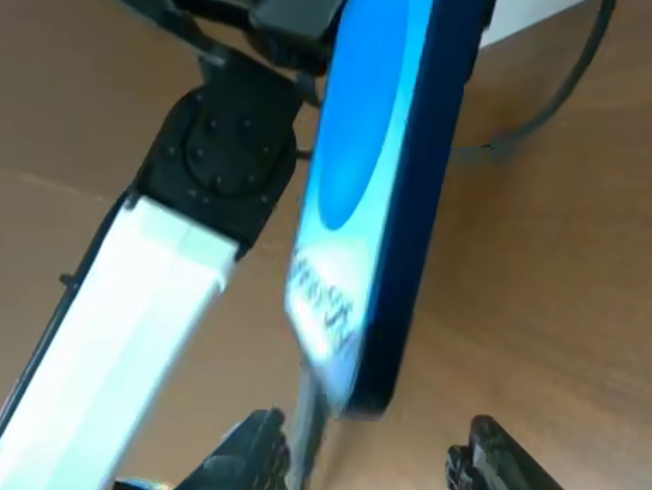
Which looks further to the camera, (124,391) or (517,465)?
(124,391)

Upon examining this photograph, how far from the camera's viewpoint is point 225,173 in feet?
0.797

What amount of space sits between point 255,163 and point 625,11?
50.3 cm

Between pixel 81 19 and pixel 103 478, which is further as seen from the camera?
pixel 81 19

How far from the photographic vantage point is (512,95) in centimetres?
72.2

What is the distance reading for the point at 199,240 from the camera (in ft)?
0.827

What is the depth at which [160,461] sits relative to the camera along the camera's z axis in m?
0.872

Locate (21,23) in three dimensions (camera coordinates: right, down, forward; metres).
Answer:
(-0.378, -0.277, 0.720)

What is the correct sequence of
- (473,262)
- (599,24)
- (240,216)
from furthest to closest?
(473,262), (599,24), (240,216)

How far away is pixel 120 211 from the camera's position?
0.247 metres

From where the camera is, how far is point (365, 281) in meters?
0.085

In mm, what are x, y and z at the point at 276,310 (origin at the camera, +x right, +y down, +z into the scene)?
(-77, 105, 905)

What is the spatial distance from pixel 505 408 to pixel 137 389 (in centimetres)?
40.2

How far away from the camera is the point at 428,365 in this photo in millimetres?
726

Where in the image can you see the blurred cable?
(305,425)

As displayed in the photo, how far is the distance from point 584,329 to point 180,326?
1.218 feet

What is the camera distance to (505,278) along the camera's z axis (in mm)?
620

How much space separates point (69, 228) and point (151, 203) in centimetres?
57.9
